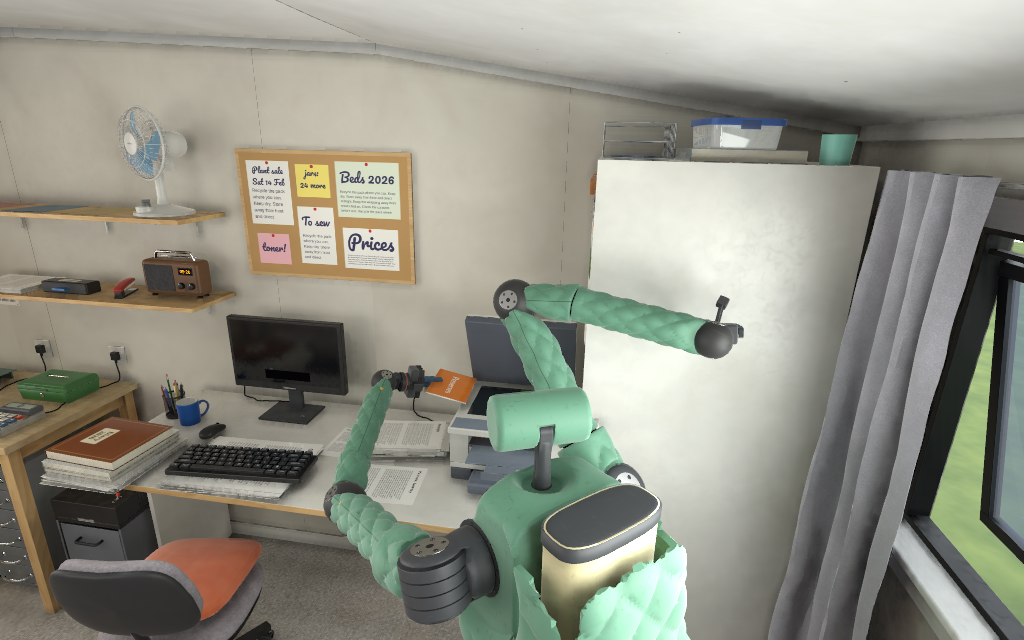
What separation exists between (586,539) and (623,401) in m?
0.783

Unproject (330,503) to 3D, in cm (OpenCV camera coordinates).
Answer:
(-48.5, 49.1, 145.8)

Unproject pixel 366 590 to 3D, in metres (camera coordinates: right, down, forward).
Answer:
(-0.651, 1.210, 2.439)

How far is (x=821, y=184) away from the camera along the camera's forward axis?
54.91 inches

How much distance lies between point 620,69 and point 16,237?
2.744 meters

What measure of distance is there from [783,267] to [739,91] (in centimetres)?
49.3

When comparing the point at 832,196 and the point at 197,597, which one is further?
the point at 197,597

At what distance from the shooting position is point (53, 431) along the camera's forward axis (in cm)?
223.1

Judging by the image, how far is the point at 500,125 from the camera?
1.974 m

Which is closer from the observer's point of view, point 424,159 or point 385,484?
point 385,484

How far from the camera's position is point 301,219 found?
219.9 cm

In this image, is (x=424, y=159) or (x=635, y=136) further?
(x=424, y=159)

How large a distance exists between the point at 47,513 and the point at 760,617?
2.888 metres

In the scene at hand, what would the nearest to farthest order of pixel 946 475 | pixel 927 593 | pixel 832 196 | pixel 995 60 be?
1. pixel 995 60
2. pixel 927 593
3. pixel 832 196
4. pixel 946 475

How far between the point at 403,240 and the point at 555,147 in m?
0.688

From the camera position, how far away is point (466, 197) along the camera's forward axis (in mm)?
2073

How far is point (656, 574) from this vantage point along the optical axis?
3.129ft

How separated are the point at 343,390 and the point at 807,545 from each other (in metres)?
1.724

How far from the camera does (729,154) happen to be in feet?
4.767

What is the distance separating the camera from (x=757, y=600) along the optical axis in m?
1.797

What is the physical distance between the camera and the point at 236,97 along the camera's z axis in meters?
2.106

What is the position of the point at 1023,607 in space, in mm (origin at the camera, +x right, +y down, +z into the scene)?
(2279, 1281, 2429)

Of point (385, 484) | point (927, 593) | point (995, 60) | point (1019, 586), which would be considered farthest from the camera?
point (1019, 586)
